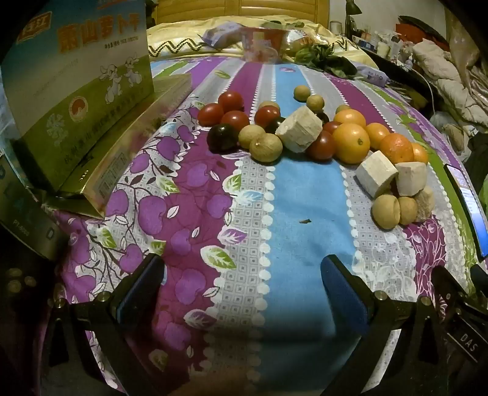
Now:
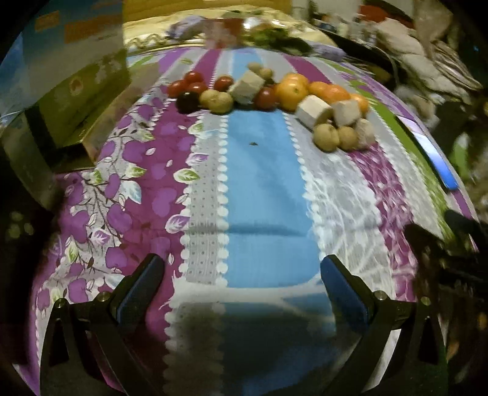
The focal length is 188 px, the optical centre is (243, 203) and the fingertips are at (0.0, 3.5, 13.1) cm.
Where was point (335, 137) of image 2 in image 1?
[396, 214]
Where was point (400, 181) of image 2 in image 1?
[445, 257]
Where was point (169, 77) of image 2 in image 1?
[201, 94]
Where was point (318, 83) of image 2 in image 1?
[376, 125]
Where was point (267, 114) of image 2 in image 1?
[322, 168]
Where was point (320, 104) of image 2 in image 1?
[386, 166]
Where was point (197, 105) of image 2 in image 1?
[235, 143]
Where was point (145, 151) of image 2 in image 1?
[166, 211]
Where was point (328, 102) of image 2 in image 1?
[393, 160]
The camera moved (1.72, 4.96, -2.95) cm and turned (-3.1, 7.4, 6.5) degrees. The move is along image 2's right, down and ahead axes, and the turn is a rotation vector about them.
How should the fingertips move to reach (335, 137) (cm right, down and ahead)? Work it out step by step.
Match in image 1: (396, 214)
Lens distortion: too large to triangulate
Depth by eye ≈ 14.8 cm
Right of the camera ≈ 8.3 cm
Down from the camera ≈ -5.9 cm
Offset = (right, down, depth) − fingertips = (8.3, -5.9, 14.8) − (0.0, 3.5, 13.1) = (8.3, -9.4, 1.7) cm
Between the fingers? no
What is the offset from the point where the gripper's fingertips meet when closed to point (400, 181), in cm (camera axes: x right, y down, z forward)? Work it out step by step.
Match in image 1: (445, 257)
Lens distortion: too large to triangulate
Depth by eye ≈ 14.5 cm
Right of the camera ≈ 16.4 cm
Down from the camera ≈ -2.3 cm
Offset = (right, down, depth) − fingertips = (16.4, -2.3, 14.5) − (0.0, 3.5, 13.1) = (16.4, -5.8, 1.4) cm
Between the fingers? no
